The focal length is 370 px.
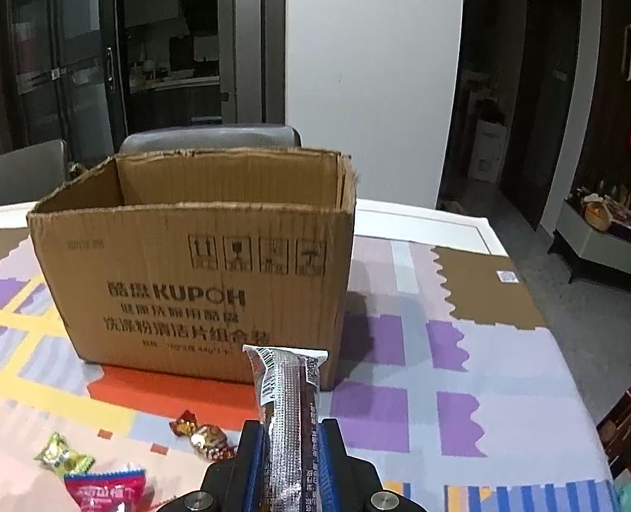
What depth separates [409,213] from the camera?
0.606 meters

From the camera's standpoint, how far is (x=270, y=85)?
1.246 meters

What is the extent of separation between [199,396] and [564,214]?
2462mm

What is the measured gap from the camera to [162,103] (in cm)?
319.3

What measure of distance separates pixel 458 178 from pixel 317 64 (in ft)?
8.020

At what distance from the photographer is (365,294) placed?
398 mm

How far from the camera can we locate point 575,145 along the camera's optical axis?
1912 millimetres

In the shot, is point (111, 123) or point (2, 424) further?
point (111, 123)

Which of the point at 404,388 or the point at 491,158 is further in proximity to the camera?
the point at 491,158

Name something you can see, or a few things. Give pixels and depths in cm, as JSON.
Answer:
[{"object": "long brown snack bar", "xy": [289, 459], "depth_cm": 9.3}, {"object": "pink packet", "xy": [108, 497], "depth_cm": 16.0}, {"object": "green candy", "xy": [64, 454], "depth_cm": 19.4}, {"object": "shiny brown candy", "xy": [205, 436], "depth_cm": 22.1}]

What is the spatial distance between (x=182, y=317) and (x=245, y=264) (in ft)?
0.220

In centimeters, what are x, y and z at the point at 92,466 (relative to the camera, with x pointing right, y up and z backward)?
(-16.5, -14.7, -20.2)

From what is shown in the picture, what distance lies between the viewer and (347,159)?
1.019 ft

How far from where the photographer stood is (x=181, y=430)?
232 mm

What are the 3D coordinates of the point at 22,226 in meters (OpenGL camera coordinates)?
(-0.576, 0.093, -0.570)

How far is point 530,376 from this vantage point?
30.2 cm

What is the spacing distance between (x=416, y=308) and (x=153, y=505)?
310mm

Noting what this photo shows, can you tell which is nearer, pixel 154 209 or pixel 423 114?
pixel 154 209
